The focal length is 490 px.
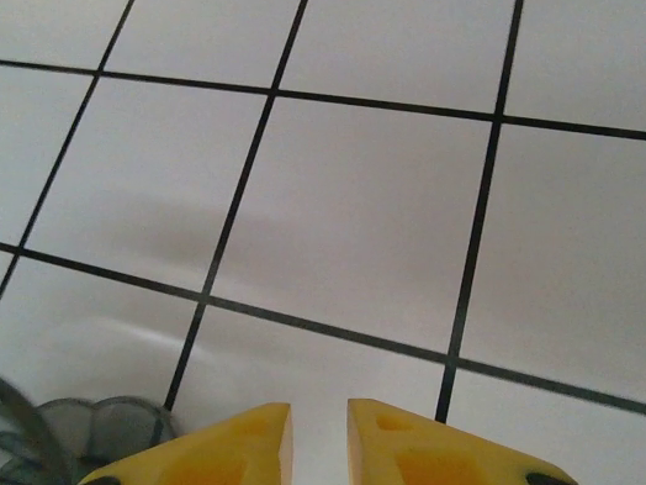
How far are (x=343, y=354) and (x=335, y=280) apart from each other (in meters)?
0.029

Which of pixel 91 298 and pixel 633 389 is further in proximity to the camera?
pixel 91 298

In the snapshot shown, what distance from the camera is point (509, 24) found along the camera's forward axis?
0.702ft

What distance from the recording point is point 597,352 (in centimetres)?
16.6

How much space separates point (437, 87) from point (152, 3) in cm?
16.2

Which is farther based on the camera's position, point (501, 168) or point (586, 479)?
point (501, 168)

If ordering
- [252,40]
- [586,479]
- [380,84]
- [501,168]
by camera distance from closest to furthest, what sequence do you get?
[586,479]
[501,168]
[380,84]
[252,40]

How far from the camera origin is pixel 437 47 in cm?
21.7

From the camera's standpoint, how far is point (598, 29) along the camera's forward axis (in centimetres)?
20.5

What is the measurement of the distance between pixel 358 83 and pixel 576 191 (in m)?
0.101

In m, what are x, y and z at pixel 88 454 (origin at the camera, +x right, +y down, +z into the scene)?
(-0.087, 0.079, 0.176)

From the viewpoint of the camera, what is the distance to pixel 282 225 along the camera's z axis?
0.665 feet

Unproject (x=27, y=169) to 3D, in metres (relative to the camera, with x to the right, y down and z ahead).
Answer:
(-0.148, -0.036, 0.238)

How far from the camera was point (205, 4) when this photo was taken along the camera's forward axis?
252mm

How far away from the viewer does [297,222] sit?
20.2 centimetres

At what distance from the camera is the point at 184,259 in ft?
0.675

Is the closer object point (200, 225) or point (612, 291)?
point (612, 291)

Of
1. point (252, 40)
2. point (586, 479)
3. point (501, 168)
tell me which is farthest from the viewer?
point (252, 40)

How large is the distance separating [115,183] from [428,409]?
0.169 metres

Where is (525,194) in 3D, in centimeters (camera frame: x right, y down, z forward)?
(7.8, -1.8, 18.8)

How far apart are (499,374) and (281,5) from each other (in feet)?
0.645

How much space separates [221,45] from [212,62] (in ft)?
0.035

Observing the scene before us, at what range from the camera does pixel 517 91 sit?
203 millimetres
